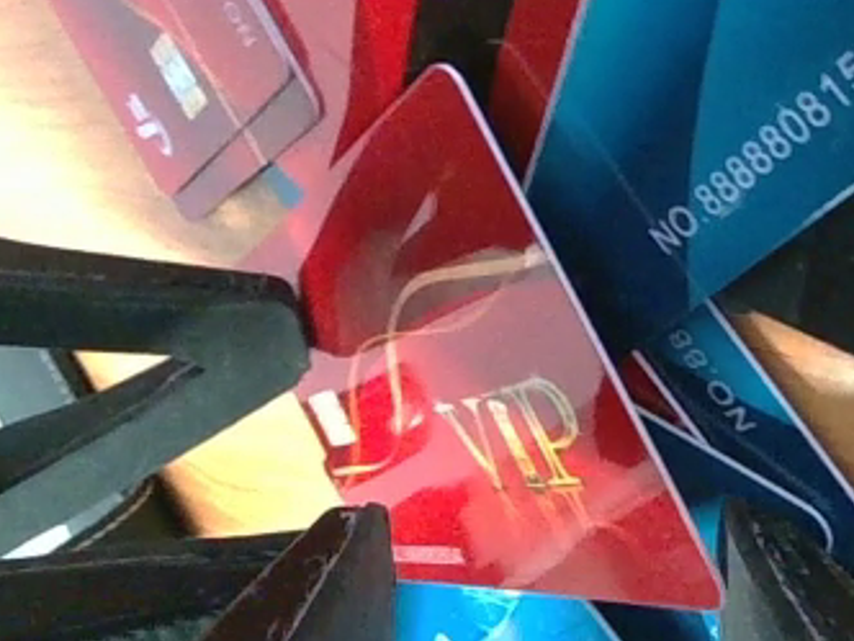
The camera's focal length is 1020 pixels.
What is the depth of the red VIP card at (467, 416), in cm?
11.8
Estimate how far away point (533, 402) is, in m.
0.104
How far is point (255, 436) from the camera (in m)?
0.178
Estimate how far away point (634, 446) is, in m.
0.095
